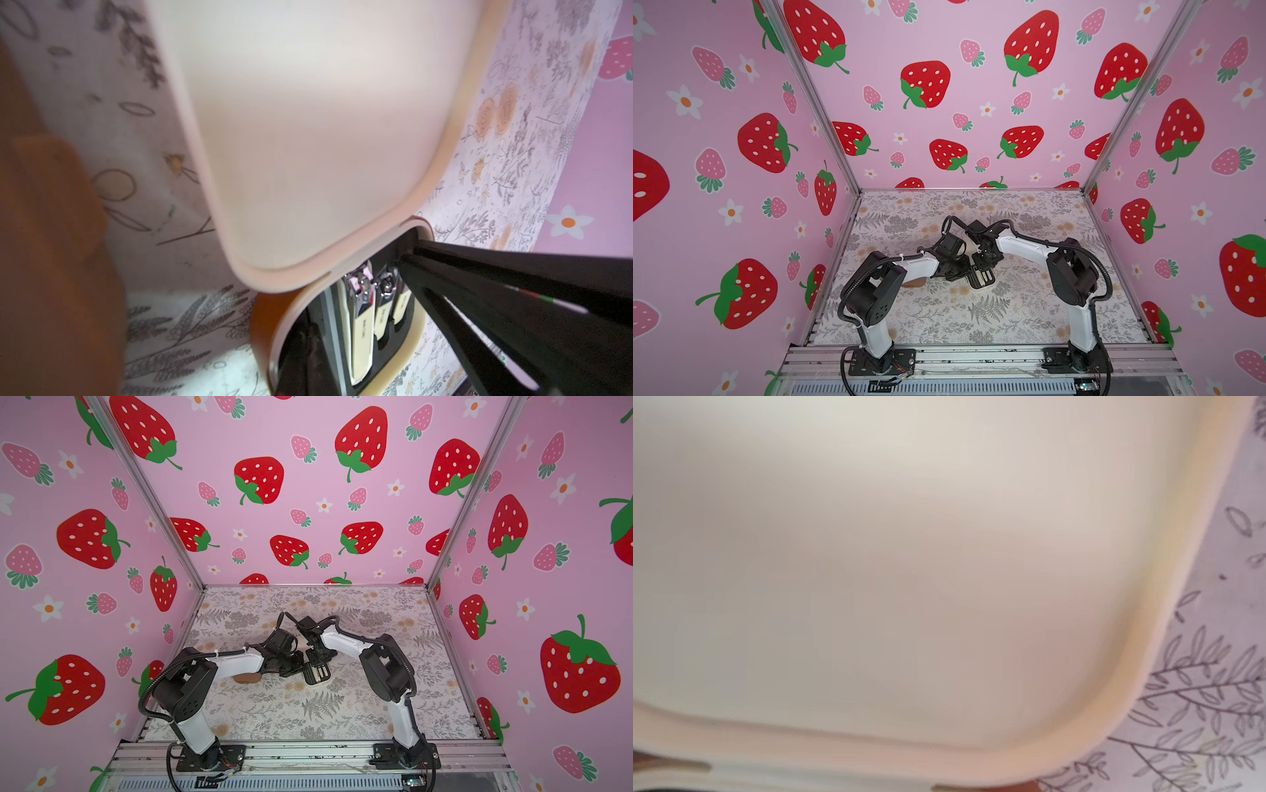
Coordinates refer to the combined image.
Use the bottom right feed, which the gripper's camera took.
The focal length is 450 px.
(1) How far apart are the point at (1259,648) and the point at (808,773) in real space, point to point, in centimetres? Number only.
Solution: 9.9
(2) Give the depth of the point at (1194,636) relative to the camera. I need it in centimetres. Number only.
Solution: 9.6
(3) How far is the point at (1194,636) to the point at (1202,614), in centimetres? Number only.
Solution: 0.5
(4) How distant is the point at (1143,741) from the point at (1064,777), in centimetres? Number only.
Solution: 2.0
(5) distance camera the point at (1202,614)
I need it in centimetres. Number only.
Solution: 9.5
